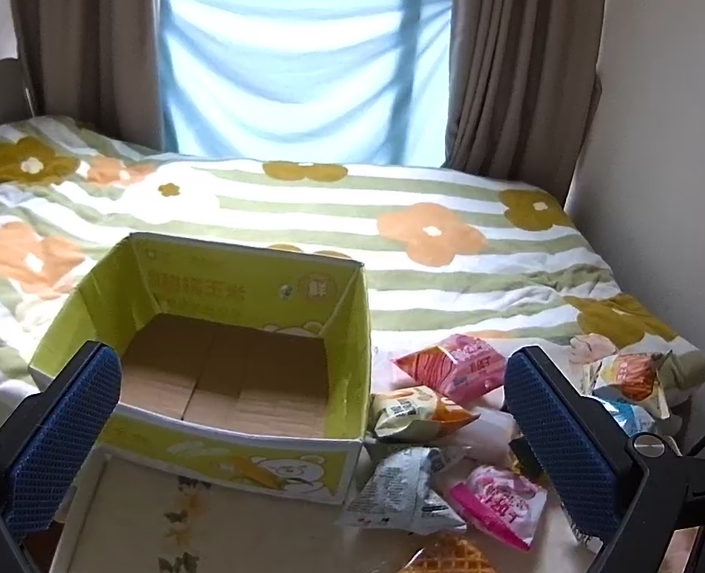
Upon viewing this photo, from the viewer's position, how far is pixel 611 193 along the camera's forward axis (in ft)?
4.26

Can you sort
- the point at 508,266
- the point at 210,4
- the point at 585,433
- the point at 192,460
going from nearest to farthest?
1. the point at 585,433
2. the point at 192,460
3. the point at 508,266
4. the point at 210,4

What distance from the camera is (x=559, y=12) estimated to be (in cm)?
121.6

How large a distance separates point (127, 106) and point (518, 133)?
144.3cm

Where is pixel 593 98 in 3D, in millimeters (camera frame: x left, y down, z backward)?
(-856, -613, -1340)

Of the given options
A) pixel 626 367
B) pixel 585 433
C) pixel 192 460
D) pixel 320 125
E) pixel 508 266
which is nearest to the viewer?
pixel 585 433

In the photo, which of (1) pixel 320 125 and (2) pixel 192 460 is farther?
(1) pixel 320 125

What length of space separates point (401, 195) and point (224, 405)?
0.97 m

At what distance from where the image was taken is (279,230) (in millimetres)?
1143

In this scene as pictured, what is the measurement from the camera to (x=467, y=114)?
1460mm

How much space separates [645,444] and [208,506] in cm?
42.3

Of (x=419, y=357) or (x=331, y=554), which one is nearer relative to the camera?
(x=331, y=554)

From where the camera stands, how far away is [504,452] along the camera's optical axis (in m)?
0.46

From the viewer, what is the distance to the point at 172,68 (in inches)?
58.13

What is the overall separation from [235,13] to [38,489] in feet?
5.53

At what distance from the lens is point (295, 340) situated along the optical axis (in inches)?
23.30

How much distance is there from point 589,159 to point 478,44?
0.56 m

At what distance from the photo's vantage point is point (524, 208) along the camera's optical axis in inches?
52.67

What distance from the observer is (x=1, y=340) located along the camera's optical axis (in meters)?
0.66

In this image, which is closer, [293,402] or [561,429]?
[561,429]

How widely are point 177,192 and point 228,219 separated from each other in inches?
7.61

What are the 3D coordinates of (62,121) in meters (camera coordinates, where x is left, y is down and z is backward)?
(1.020, -0.552, -1.302)

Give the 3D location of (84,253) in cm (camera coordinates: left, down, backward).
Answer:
(63.4, -6.0, -95.6)
